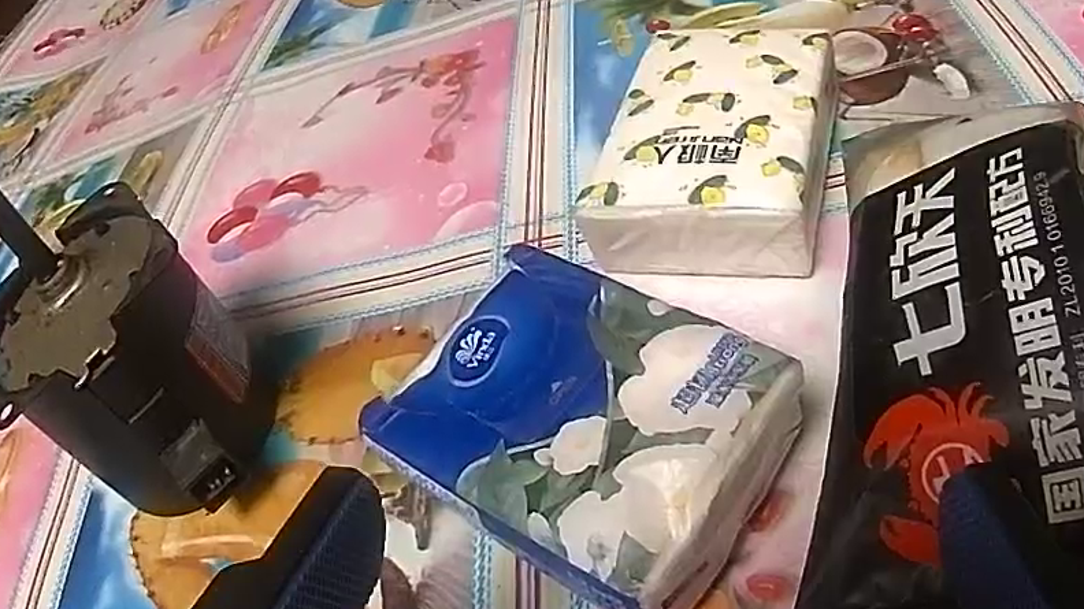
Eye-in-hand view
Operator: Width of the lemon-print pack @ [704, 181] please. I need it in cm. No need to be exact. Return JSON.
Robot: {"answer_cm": 5}
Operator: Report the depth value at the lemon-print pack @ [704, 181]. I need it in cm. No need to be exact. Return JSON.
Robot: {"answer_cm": 19}
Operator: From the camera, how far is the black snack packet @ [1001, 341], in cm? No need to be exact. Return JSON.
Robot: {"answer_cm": 12}
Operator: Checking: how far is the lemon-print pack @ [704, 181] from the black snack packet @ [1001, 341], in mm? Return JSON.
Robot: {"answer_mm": 84}
